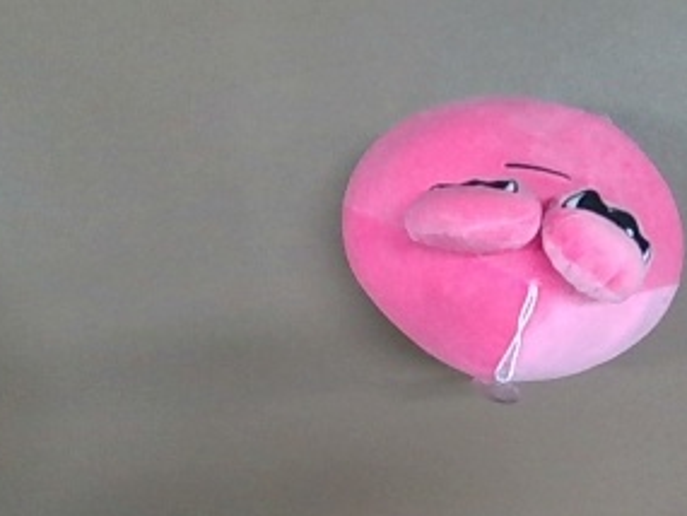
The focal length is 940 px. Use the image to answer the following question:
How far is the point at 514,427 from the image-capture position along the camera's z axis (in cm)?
60.5

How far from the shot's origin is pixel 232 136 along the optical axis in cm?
61.5

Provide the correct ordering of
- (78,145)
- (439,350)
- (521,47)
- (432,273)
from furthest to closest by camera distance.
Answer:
(78,145), (521,47), (439,350), (432,273)

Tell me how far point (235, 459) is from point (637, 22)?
1.250 feet

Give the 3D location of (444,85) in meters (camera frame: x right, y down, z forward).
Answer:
(0.064, -0.106, 0.596)

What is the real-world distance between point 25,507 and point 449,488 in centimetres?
29.5

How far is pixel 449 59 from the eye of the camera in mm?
595

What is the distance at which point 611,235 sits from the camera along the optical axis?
413 millimetres

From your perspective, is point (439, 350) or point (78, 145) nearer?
point (439, 350)

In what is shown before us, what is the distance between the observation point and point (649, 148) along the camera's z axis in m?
0.582

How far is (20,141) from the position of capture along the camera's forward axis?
2.075 feet

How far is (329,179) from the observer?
23.99 inches

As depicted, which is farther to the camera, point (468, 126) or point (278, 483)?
point (278, 483)

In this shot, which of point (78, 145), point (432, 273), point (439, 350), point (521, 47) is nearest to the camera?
point (432, 273)

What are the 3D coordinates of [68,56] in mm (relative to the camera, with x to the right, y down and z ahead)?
(-170, -124, 625)

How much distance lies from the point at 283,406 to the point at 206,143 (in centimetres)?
17.6

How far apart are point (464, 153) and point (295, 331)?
19.4 centimetres

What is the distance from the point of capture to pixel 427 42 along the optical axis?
59.6 centimetres

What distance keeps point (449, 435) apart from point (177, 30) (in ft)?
1.015

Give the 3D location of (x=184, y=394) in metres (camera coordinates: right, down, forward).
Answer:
(-0.106, 0.092, 0.632)

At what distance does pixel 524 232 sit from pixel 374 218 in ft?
0.358

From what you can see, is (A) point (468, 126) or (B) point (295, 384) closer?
(A) point (468, 126)

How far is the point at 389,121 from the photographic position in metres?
0.602
